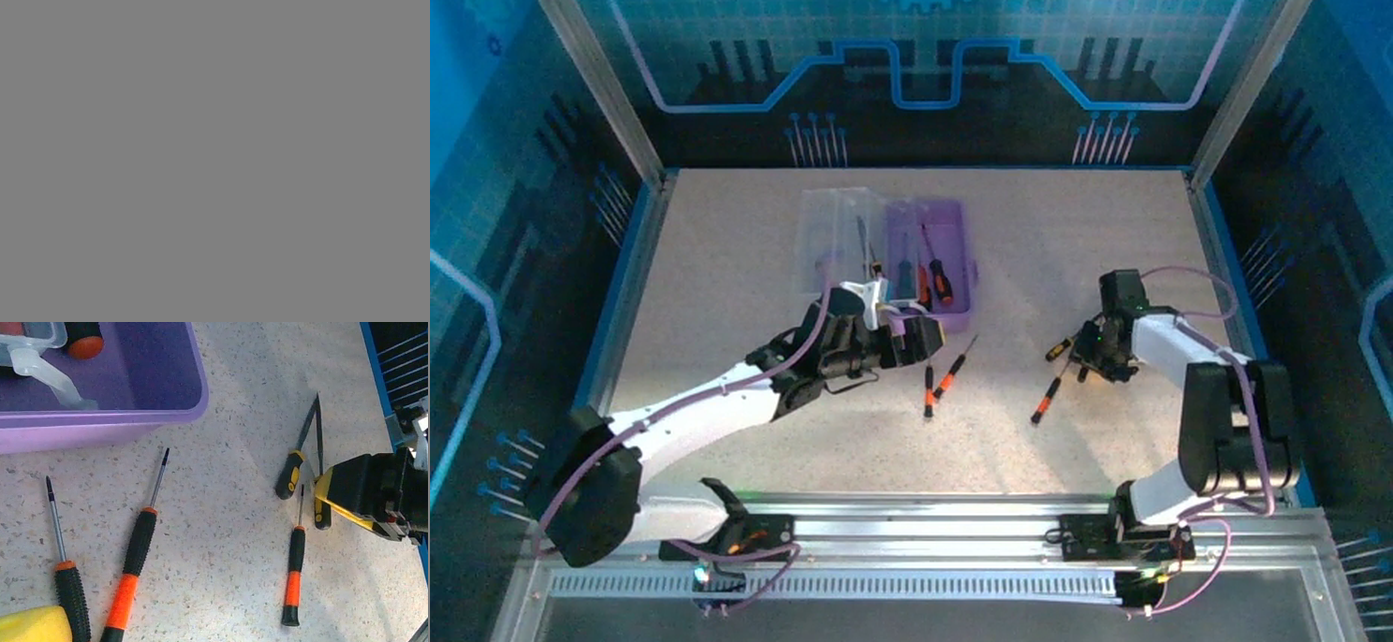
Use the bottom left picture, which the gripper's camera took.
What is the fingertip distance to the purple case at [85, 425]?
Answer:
Approx. 11.9 centimetres
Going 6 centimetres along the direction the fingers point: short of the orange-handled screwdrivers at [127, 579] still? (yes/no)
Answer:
Yes
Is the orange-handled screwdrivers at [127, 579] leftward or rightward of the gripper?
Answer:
Left
